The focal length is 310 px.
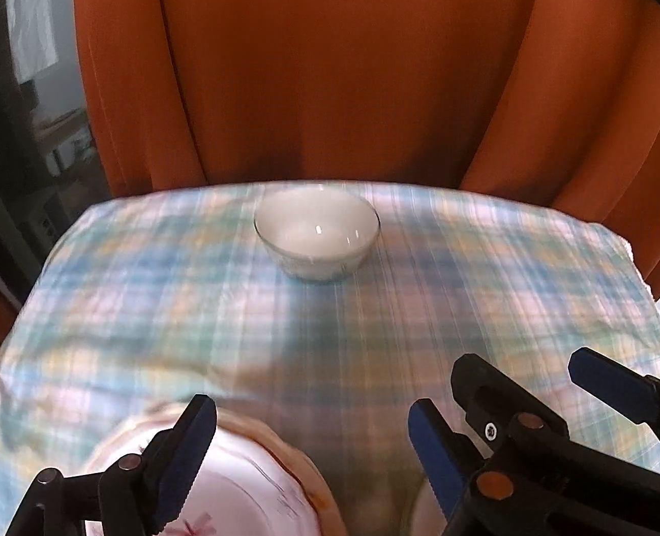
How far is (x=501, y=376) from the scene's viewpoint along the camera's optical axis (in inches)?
3.41

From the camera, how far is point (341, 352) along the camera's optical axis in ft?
0.925

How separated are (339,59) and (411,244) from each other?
0.265 meters

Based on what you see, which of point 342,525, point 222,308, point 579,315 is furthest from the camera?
point 579,315

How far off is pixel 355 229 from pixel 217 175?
0.264m

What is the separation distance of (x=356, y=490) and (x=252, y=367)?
0.141 metres

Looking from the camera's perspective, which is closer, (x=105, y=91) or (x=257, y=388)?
(x=257, y=388)

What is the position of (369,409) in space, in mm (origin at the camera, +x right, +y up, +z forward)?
(35, -119, 245)

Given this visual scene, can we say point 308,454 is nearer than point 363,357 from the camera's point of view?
Yes

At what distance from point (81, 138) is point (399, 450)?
2.685 meters

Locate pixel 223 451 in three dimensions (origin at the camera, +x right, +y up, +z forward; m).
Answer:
(-0.069, -0.117, 0.168)

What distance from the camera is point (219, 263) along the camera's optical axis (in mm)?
350

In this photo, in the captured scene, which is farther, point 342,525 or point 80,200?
point 80,200

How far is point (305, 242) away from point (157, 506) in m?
0.307

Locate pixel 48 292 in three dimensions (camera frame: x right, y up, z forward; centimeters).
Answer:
(-38.8, -1.4, 30.2)

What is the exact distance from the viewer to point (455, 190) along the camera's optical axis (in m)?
0.487

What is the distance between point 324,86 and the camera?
0.375 metres

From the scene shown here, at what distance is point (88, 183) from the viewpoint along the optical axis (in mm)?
1554

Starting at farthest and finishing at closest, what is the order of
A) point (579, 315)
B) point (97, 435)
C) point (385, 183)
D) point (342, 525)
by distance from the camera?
1. point (385, 183)
2. point (579, 315)
3. point (97, 435)
4. point (342, 525)

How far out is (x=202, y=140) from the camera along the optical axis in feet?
1.348

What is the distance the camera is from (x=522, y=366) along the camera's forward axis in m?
0.284

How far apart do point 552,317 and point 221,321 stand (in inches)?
16.13

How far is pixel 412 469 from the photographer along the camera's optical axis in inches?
8.22
